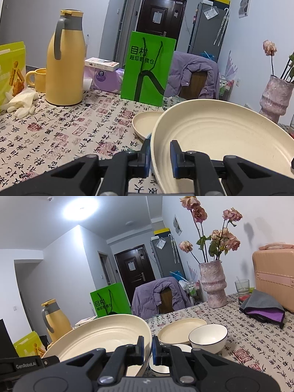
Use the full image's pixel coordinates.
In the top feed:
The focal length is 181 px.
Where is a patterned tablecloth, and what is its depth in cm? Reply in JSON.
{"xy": [66, 132], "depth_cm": 42.6}
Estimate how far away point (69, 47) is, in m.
0.494
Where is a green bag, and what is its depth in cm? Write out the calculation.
Location: (148, 69)
Edge pixels: (125, 64), (168, 72)
Size in the image = sqrt((168 - 125)^2 + (72 - 64)^2) = 44 px
True size: about 17.4 cm
Depth = focal length * true size / size in the image = 181 * 17.4 / 44 = 71.6 cm
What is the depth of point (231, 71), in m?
2.356
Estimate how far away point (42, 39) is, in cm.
273.0
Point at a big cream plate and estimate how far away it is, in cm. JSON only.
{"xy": [223, 129], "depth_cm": 21.8}
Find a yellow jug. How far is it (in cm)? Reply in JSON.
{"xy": [65, 59], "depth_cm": 49.8}
